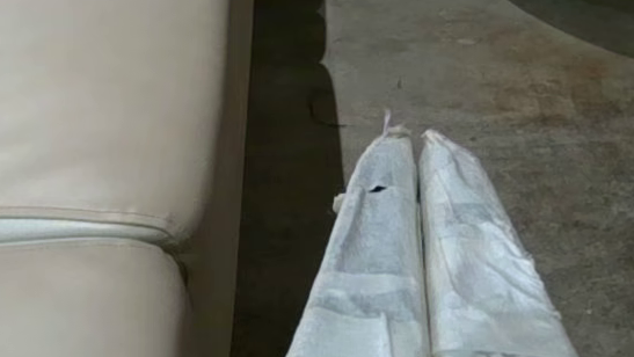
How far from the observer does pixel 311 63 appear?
4.092ft

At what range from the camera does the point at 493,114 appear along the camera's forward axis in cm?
114.7

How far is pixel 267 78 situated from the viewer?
48.08 inches

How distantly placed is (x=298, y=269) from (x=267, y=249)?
0.06m

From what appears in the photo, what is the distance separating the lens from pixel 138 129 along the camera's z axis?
494 millimetres

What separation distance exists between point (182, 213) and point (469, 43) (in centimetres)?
93.5

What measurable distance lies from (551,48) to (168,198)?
979 millimetres

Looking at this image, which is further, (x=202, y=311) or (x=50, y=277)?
(x=202, y=311)

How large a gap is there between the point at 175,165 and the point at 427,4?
1.00m

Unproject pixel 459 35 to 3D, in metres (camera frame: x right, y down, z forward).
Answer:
(0.248, -0.248, 1.301)

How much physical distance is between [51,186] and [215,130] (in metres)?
0.12

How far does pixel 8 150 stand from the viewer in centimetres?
47.7

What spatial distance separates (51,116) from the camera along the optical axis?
497 mm

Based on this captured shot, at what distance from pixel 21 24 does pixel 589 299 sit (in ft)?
2.28

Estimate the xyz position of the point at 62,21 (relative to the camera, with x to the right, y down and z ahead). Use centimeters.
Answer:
(-19.2, -11.8, 57.1)

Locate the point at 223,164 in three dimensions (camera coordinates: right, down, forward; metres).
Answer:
(-0.066, -0.009, 0.526)

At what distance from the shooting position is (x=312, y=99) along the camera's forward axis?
1.18 m

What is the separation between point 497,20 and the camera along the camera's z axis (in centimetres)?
133.5

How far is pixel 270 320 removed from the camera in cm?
88.9
